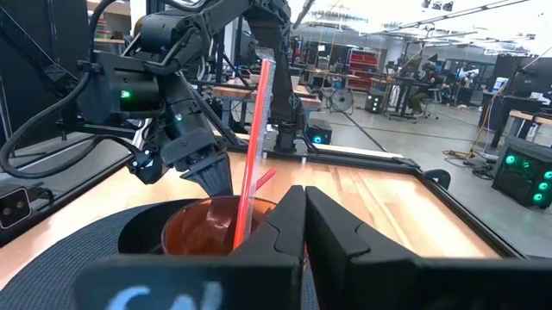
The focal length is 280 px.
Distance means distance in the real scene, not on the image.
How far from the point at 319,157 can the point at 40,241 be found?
25.05 inches

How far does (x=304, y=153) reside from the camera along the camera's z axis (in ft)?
2.669

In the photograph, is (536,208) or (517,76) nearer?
(536,208)

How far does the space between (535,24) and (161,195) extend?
6.057 metres

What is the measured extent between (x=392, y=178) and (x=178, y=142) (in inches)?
24.60

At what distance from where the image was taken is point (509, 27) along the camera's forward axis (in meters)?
4.407

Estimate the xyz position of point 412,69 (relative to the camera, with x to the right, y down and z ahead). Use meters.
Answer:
(2.368, -1.453, 4.776)

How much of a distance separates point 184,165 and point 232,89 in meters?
1.761

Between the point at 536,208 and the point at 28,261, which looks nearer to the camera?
the point at 28,261

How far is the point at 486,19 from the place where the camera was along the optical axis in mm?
4418

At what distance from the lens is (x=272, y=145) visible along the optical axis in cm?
81.6

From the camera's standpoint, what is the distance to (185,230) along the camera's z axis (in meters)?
0.194

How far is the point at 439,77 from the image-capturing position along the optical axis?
478.2cm

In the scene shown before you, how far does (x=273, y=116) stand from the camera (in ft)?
2.350

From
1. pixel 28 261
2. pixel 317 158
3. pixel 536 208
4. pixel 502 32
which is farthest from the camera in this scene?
pixel 502 32

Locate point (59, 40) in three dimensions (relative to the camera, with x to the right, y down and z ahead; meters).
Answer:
(-1.764, -0.946, 2.308)

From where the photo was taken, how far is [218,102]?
2016 millimetres

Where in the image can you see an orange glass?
[208,225]
